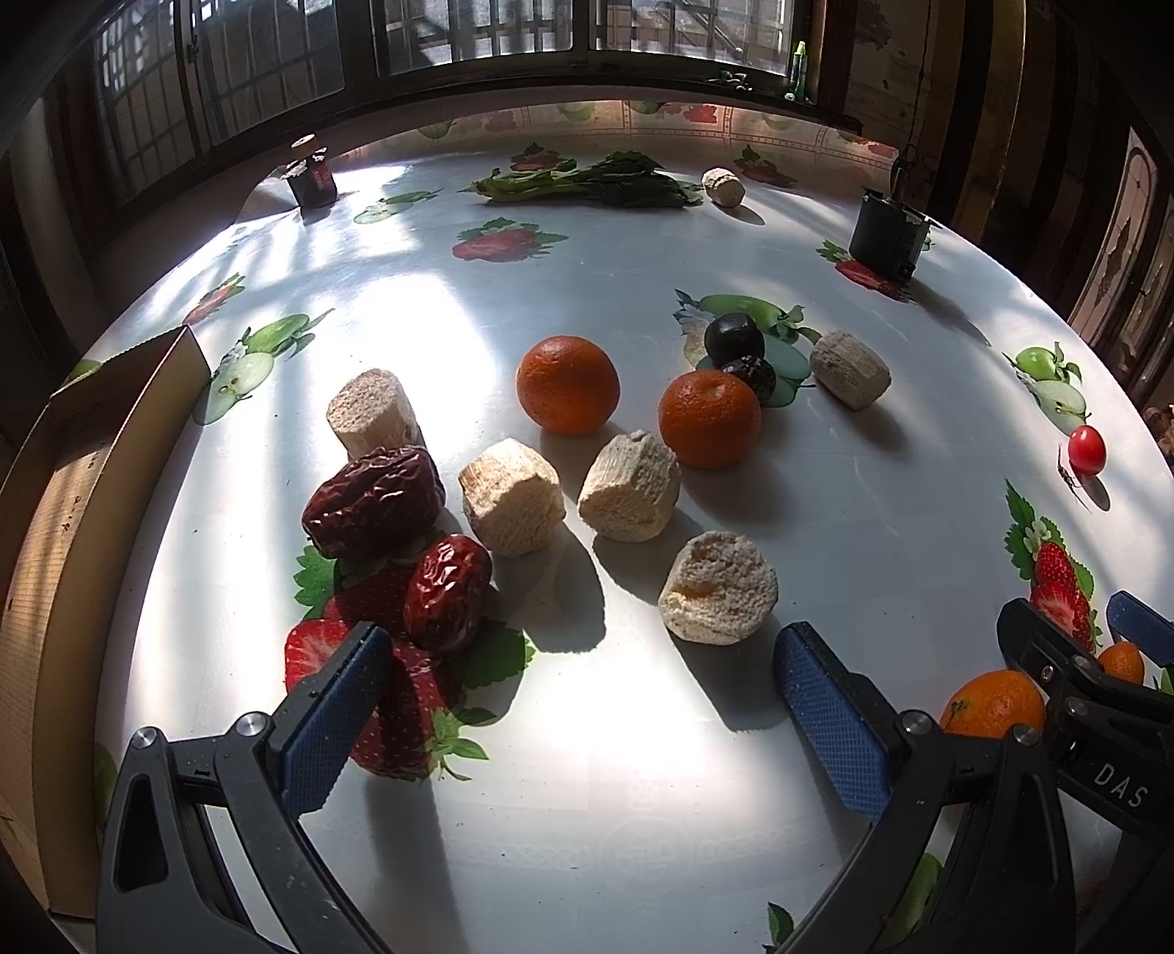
**Question:** Where would the red date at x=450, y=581 be in the camera's coordinate system (x right, y down, z forward)? Give x, y, z in inches.
**Answer:** (-1.2, 0.8, 4.0)

**Question:** Report the vector from the camera to the beige chunk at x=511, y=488 as three numbers in inches, with axes x right, y down, z forward.
**Answer:** (-0.7, -0.1, 4.3)

**Question:** Find the mandarin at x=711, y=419 in the camera frame (x right, y down, z forward) and report its coordinates in inches.
**Answer:** (1.5, -0.9, 5.0)

